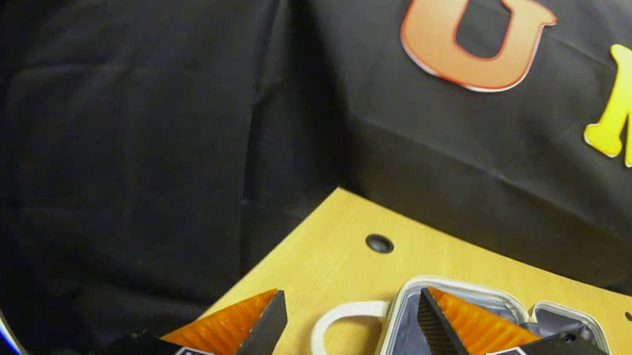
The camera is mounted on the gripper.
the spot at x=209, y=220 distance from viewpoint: 52.8 cm
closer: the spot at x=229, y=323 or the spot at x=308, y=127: The spot at x=229, y=323
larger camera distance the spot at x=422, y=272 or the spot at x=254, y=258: The spot at x=254, y=258
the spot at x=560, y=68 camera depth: 30.1 cm
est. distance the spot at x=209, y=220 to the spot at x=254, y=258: 17.2 cm
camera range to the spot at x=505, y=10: 31.7 cm
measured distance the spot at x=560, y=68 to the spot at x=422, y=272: 49.3 cm
